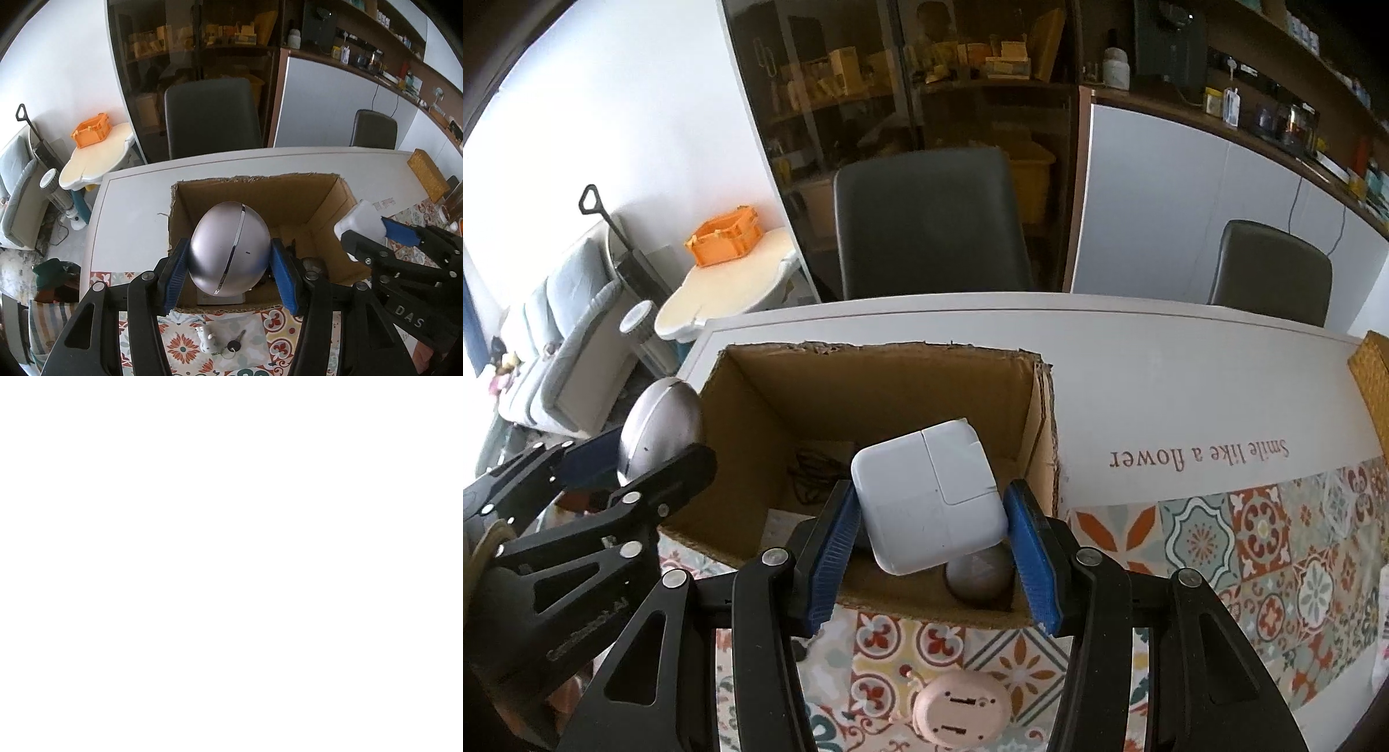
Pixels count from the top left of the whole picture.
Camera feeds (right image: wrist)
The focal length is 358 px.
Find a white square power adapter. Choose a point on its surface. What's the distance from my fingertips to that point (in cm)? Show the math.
Where the fingertips would meet: pixel (934, 496), depth ≈ 12.9 cm
White square power adapter: pixel (929, 498), depth ≈ 10.5 cm
Forward = object depth − fingertip depth = 10.5 − 12.9 = -2.4 cm
Right of the fingertips ≈ -0.2 cm
Down from the fingertips ≈ -0.6 cm
Distance = √(forward² + right² + down²) = √((-2.4)² + (-0.2)² + (-0.6)²) = 2.5 cm
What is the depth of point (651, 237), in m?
1.26
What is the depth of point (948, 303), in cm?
46.6
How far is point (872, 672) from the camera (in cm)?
22.6
